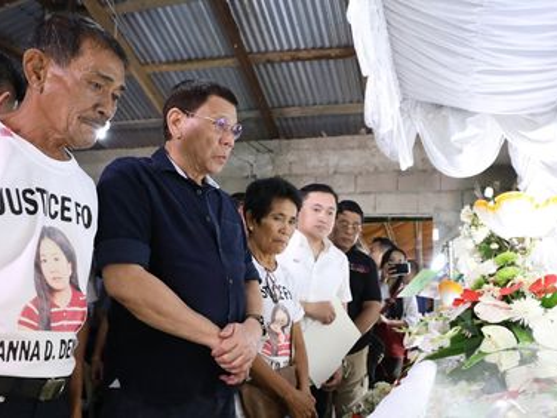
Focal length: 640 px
1. Tell me how far into the scene the eyeglasses at pixel (222, 125) sits, measured from the camera. I need it in cm. A rough figure will do.
172
2. Give an estimate of the overall length of the eyeglasses at pixel (222, 125). I need it in cm. A rough figure will do.
16
3. how far away is the flower arrangement at pixel (510, 304) from the camera in this shot
I need it in cm. A rough figure will do.
143
4. Estimate depth: the dark polo shirt at pixel (181, 261). I need it in cm. A rough figure will do.
157
